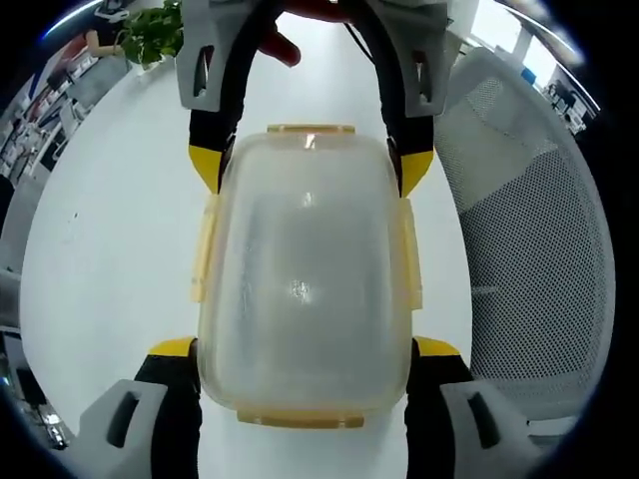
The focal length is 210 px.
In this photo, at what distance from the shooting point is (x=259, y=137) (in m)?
0.12

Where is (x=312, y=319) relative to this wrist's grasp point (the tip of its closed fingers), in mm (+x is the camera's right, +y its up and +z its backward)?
(2, 16, 34)

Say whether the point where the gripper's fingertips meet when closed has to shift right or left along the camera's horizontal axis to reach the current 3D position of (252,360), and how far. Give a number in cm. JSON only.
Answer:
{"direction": "left", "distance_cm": 2.5}

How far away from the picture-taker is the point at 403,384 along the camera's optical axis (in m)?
0.08

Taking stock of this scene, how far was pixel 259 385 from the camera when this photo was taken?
0.260 feet

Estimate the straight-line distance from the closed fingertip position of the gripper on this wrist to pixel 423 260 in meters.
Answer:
0.12

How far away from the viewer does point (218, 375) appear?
81 mm

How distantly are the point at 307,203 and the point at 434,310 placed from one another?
0.494 ft

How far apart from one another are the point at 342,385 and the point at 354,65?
1.589ft

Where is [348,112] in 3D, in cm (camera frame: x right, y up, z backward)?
(4.9, 17.5, -24.5)

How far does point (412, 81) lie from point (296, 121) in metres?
0.20

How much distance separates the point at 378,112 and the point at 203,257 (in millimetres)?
285

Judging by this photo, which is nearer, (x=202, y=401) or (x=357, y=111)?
(x=202, y=401)

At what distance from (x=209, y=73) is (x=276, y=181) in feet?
0.23

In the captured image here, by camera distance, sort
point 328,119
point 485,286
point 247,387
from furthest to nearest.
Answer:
point 328,119, point 485,286, point 247,387

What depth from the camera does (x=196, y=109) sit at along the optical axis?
73 millimetres

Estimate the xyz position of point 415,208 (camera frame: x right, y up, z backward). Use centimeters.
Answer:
(10.5, 3.4, -19.6)

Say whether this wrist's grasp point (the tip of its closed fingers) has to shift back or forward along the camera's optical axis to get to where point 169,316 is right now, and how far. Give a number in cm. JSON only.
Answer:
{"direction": "forward", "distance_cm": 3.3}

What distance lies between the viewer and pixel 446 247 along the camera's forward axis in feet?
0.59

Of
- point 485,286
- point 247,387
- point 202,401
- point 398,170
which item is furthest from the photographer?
point 485,286

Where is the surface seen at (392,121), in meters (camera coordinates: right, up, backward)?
(0.039, 0.058, -0.085)

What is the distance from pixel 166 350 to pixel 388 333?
0.10 m

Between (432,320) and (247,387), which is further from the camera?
(432,320)

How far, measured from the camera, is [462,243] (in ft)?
0.60

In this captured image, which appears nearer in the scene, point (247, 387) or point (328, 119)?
point (247, 387)

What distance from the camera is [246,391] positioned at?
78mm

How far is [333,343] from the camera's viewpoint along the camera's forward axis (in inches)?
3.40
